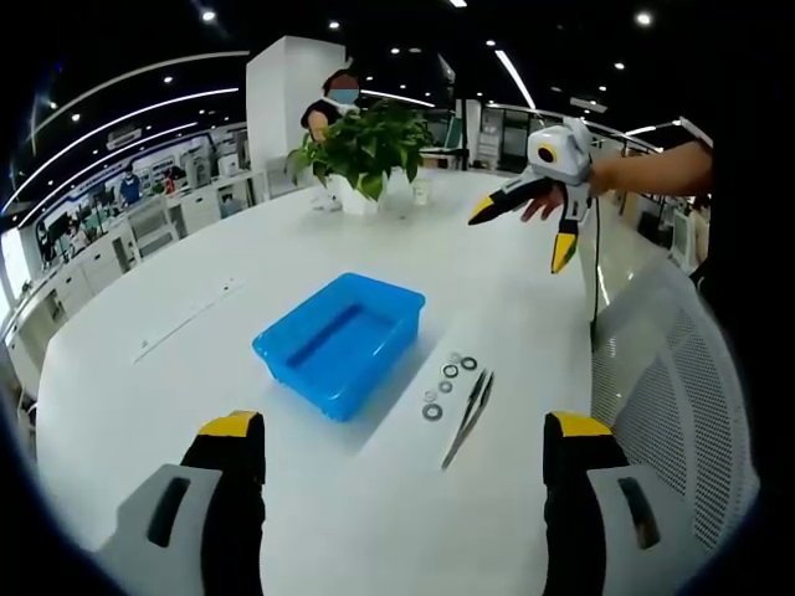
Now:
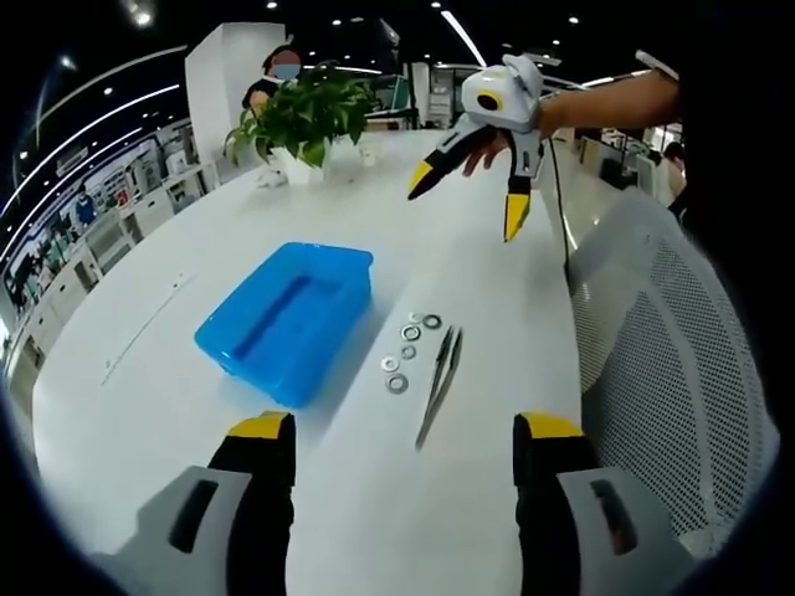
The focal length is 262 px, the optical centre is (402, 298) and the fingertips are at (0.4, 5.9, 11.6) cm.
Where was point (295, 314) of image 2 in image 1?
[346, 338]
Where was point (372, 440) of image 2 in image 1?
[404, 458]
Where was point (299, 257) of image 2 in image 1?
[356, 288]
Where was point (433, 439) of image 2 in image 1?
[457, 464]
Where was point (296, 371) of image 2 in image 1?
[345, 390]
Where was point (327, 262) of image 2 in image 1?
[381, 297]
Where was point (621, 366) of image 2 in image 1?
[630, 419]
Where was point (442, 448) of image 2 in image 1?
[467, 475]
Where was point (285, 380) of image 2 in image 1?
[334, 396]
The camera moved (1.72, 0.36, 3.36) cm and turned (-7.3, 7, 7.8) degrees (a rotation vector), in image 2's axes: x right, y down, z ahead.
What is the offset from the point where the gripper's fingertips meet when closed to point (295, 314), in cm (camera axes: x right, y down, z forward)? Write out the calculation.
Match in image 1: (346, 338)
Lens distortion: too large to triangulate
Depth ~ 27.2 cm
Right of the camera ~ -11.9 cm
Down from the camera ~ 1.8 cm
Offset = (right, down, depth) - fingertips = (-11.9, 1.8, 27.2) - (0.4, 5.9, 11.6) = (-12.3, -4.1, 15.6) cm
Would the fingertips close on that exact spot? no
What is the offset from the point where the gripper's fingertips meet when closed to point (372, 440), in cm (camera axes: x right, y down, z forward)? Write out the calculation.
Match in image 1: (404, 458)
Lens distortion: too large to triangulate
Depth ~ 17.5 cm
Right of the camera ~ -2.3 cm
Down from the camera ~ 10.6 cm
Offset = (right, down, depth) - fingertips = (-2.3, 10.6, 17.5) - (0.4, 5.9, 11.6) = (-2.7, 4.7, 5.9) cm
Would the fingertips close on that exact spot? no
